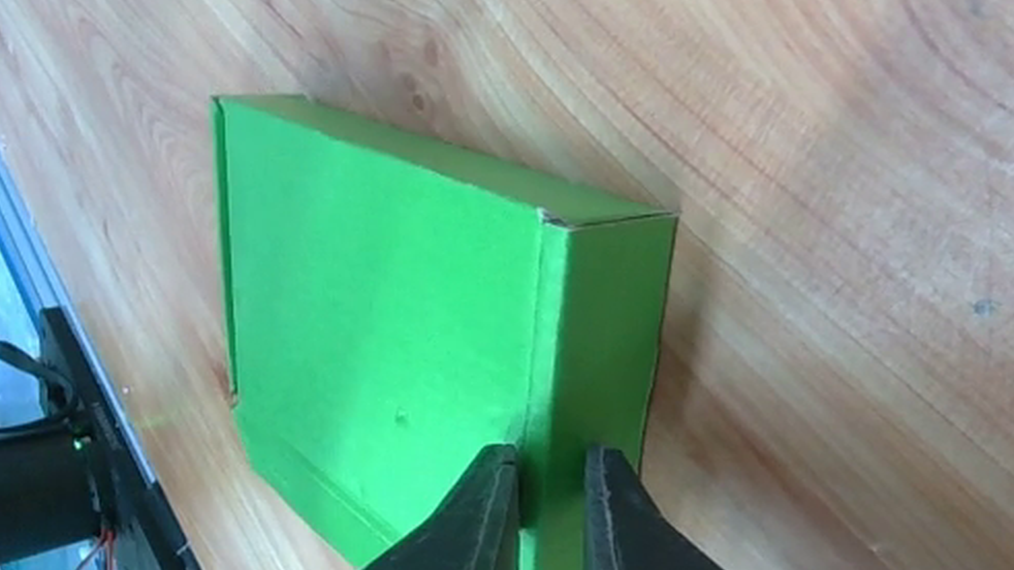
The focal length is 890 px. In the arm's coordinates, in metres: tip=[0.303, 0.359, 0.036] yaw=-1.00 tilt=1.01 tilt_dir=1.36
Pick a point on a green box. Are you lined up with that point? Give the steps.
Green box: at (447, 283)
Where the gripper would land if lowered vertically: (616, 438)
Gap right in the picture ≈ -0.017 m
Gap up in the picture ≈ 0.030 m
Picture right, in the arm's axes = (cos(yaw), sin(yaw)) = (cos(-1.00), sin(-1.00)) = (0.540, -0.841)
Picture up, in the arm's axes = (-sin(yaw), cos(yaw)) = (0.841, 0.540)
Move = gap right × picture right + gap up × picture up = -0.017 × (0.540, -0.841) + 0.030 × (0.841, 0.540) = (0.016, 0.030) m
New position = tip + move = (0.303, 0.359) + (0.016, 0.030) = (0.319, 0.389) m
Length of the move = √(0.016² + 0.030²) = 0.034 m
Lined up (within 0.02 m)? 0.034 ≥ 0.02, so no
